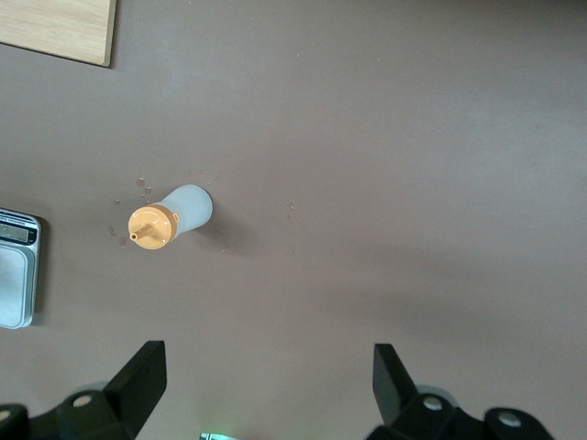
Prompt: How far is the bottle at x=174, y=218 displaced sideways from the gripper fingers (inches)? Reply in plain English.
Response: 5.3 inches left, more or less.

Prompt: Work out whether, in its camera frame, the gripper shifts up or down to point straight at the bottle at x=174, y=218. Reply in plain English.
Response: Up, as the camera sees it.

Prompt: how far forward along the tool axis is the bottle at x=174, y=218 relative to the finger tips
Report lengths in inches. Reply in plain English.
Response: 11.0 inches or so.

